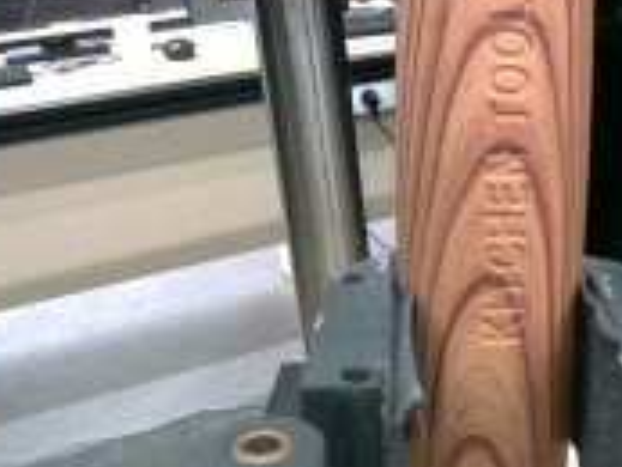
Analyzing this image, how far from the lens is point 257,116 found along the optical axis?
165.2 centimetres

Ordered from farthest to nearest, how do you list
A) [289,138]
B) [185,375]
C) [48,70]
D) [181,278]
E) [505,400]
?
[181,278]
[185,375]
[48,70]
[289,138]
[505,400]

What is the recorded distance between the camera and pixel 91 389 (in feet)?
6.312

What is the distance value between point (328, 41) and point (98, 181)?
1492mm

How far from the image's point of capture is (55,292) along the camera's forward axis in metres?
1.647

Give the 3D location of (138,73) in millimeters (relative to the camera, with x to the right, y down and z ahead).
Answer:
(-297, -281, 1450)

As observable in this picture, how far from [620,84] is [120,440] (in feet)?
4.156

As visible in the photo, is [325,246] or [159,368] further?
[159,368]

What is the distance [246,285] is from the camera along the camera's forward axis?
2.362 meters

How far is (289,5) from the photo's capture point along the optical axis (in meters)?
0.166

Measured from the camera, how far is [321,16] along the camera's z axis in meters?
0.167

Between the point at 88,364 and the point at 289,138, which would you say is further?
the point at 88,364

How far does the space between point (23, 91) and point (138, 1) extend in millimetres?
632

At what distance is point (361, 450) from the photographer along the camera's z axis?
76 mm

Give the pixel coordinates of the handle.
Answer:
[497,159]

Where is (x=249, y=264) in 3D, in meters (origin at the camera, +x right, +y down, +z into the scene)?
(-0.179, 0.097, 2.479)

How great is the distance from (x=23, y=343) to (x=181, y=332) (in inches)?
16.11

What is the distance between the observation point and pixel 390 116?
5.586 ft
